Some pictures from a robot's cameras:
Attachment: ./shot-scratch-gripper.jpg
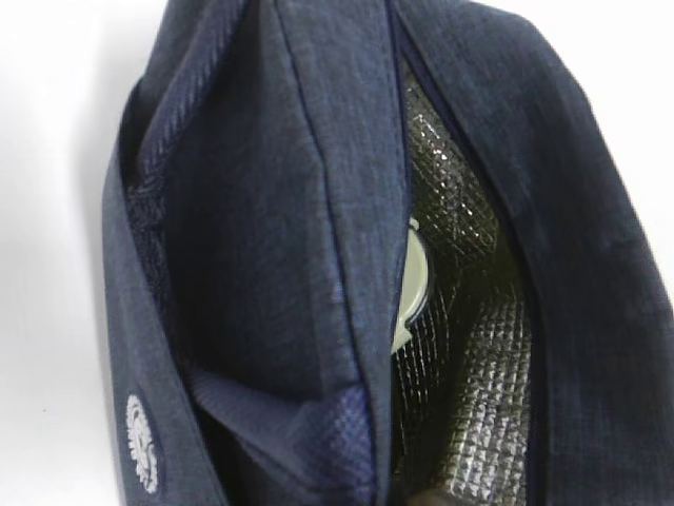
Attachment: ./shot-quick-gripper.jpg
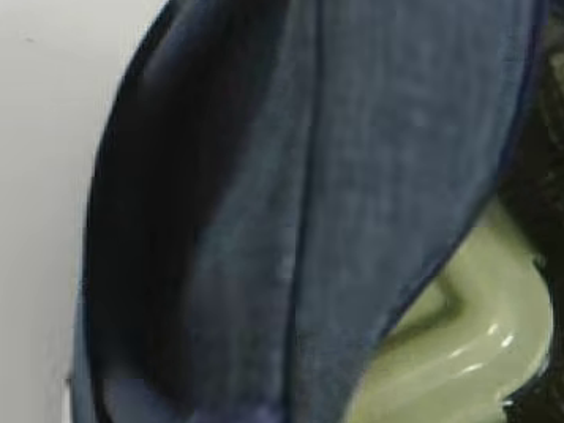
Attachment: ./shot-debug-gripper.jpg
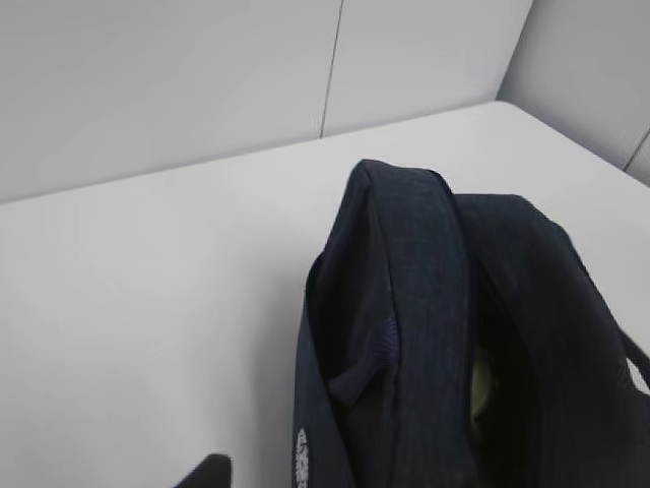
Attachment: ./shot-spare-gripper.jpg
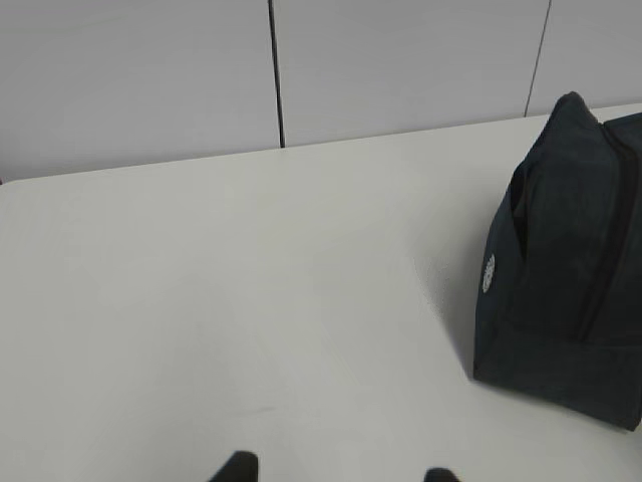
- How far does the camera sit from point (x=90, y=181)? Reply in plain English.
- The range from the camera to point (x=90, y=181) is 25.9in.
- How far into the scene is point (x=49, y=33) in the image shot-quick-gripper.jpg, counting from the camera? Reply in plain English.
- The estimated depth of point (x=49, y=33) in the image shot-quick-gripper.jpg from the camera is 13.0in.
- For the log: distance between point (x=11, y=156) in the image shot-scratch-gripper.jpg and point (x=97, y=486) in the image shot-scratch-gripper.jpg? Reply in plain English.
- Point (x=11, y=156) in the image shot-scratch-gripper.jpg and point (x=97, y=486) in the image shot-scratch-gripper.jpg are 7.2in apart.
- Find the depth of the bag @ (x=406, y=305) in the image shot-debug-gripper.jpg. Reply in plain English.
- The bag @ (x=406, y=305) in the image shot-debug-gripper.jpg appears at a camera distance of 9.6in.
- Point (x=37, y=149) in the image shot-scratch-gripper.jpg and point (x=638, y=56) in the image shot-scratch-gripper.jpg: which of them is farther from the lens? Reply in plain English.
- Of point (x=37, y=149) in the image shot-scratch-gripper.jpg and point (x=638, y=56) in the image shot-scratch-gripper.jpg, the camera is farther from point (x=638, y=56) in the image shot-scratch-gripper.jpg.
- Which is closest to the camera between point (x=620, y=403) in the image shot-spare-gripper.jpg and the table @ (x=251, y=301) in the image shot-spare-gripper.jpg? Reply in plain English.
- Between point (x=620, y=403) in the image shot-spare-gripper.jpg and the table @ (x=251, y=301) in the image shot-spare-gripper.jpg, the one closer to the camera is point (x=620, y=403) in the image shot-spare-gripper.jpg.
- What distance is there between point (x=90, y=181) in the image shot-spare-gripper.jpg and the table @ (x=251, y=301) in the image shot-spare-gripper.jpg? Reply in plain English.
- Point (x=90, y=181) in the image shot-spare-gripper.jpg and the table @ (x=251, y=301) in the image shot-spare-gripper.jpg are 12.7in apart.
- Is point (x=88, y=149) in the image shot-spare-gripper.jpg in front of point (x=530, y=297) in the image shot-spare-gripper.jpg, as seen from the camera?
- no
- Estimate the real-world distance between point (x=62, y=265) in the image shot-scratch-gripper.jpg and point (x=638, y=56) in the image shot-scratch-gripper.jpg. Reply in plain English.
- A straight line from point (x=62, y=265) in the image shot-scratch-gripper.jpg to point (x=638, y=56) in the image shot-scratch-gripper.jpg would be 22.3in long.
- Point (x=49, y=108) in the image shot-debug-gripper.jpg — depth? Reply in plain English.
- The camera sees point (x=49, y=108) in the image shot-debug-gripper.jpg at a depth of 18.1in.
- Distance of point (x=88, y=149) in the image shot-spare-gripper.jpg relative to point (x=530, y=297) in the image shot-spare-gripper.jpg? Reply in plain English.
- Going straight from point (x=530, y=297) in the image shot-spare-gripper.jpg to point (x=88, y=149) in the image shot-spare-gripper.jpg covers 23.0in.
